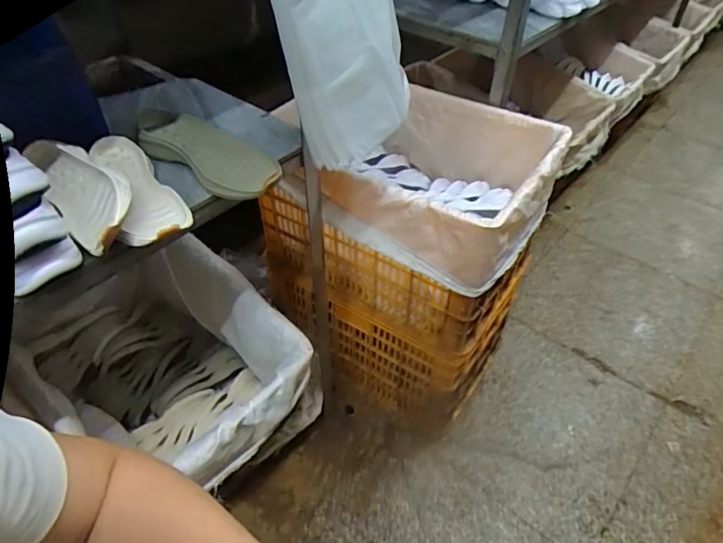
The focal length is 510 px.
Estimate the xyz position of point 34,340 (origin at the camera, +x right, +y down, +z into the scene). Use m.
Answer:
(-0.880, 0.186, 1.358)

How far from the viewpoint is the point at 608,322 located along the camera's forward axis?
1.88 m

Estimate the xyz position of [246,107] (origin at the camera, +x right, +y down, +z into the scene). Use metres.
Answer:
(-0.231, -0.330, 1.016)

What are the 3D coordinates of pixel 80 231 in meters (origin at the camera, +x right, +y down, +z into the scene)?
(-0.383, -0.055, 0.688)

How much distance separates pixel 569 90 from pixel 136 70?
165.4cm

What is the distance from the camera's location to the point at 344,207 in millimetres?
1148

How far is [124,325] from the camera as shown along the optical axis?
1453 millimetres

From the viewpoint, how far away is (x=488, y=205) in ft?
4.44

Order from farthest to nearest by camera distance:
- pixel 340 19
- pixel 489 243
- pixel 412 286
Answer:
pixel 412 286
pixel 489 243
pixel 340 19

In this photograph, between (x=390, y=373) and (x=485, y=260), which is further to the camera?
(x=390, y=373)

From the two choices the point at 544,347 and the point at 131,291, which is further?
the point at 544,347

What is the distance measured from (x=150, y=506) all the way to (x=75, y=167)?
587mm

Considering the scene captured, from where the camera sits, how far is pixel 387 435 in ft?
4.99

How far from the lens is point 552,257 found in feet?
7.20

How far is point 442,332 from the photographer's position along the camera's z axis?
1.24 metres

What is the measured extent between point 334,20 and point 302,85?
0.11 metres

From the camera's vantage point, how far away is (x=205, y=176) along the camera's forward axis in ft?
2.65

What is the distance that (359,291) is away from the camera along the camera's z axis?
54.42 inches

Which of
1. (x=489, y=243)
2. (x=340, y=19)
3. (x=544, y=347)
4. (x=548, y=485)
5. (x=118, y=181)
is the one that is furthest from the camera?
(x=544, y=347)

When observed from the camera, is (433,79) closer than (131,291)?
No

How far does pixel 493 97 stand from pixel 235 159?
0.87 meters

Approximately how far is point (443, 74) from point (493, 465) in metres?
1.66

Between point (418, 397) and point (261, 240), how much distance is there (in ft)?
2.60
